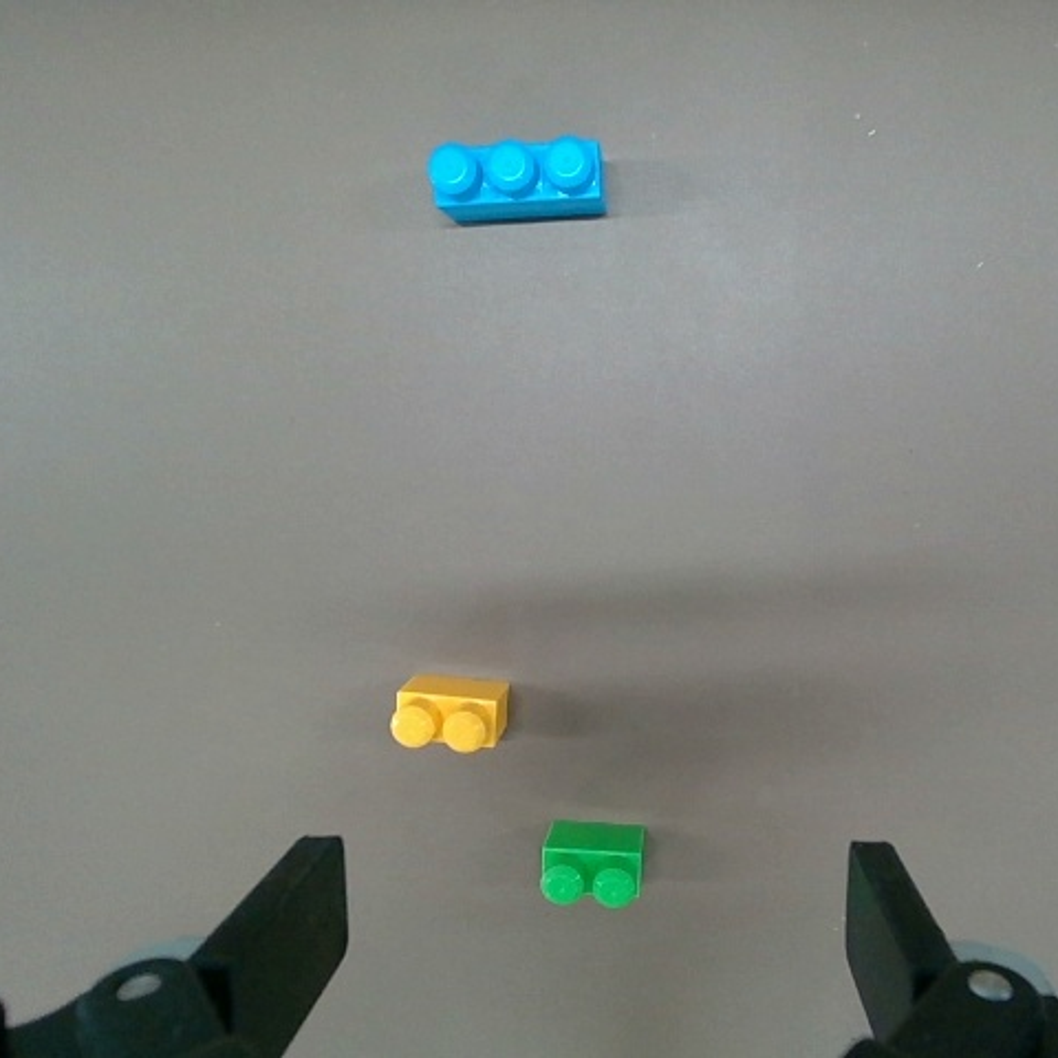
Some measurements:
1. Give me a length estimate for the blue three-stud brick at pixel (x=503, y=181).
91 mm
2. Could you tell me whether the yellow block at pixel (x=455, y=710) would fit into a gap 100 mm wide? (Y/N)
Y
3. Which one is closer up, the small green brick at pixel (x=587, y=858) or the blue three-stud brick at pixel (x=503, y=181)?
The blue three-stud brick
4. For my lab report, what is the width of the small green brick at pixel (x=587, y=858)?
60 mm
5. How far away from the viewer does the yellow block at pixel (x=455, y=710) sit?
516 mm
